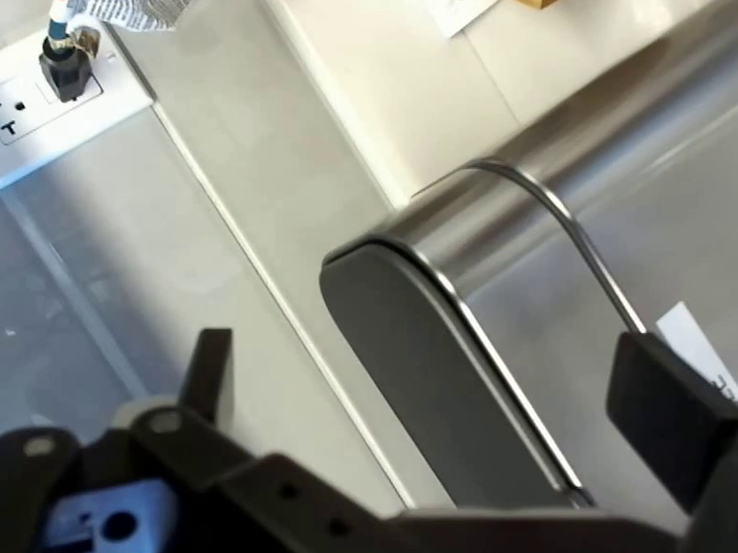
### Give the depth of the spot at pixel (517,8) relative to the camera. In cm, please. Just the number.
46.9

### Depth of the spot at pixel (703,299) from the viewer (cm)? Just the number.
24.1

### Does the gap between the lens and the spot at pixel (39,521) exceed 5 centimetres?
Yes.

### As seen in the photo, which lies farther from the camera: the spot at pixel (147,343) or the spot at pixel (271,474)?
spot at pixel (147,343)

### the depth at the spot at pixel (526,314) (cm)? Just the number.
22.2

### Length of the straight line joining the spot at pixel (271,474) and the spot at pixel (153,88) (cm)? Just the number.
38.4

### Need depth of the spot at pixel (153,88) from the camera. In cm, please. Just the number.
42.8

